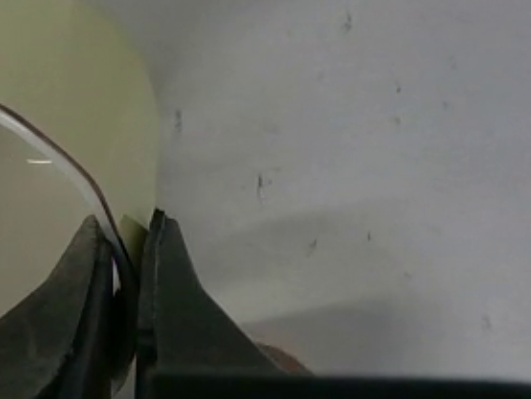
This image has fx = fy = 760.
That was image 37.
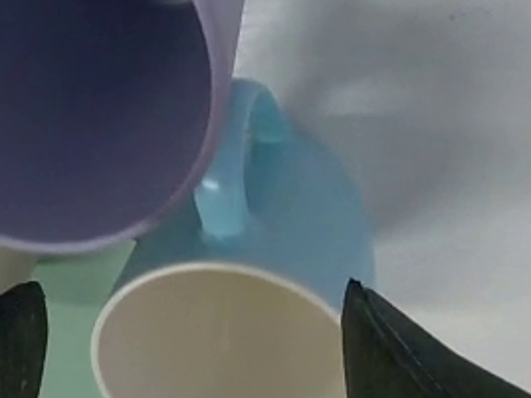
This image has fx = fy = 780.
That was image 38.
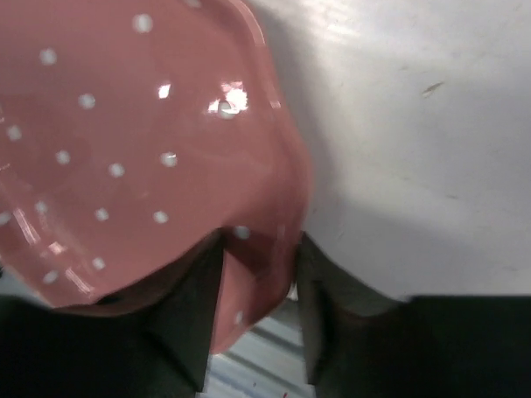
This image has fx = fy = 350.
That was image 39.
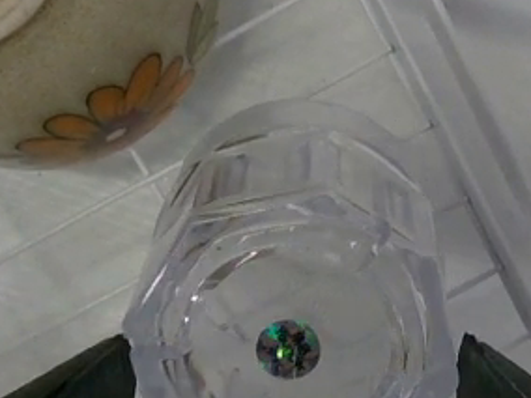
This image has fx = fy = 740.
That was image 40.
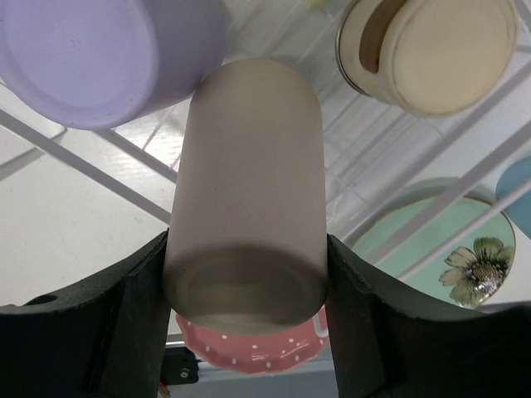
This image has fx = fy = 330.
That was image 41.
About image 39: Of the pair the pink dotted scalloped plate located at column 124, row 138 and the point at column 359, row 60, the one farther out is the pink dotted scalloped plate located at column 124, row 138.
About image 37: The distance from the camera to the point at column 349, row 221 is 270 millimetres.
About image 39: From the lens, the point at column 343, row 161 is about 132 millimetres away.
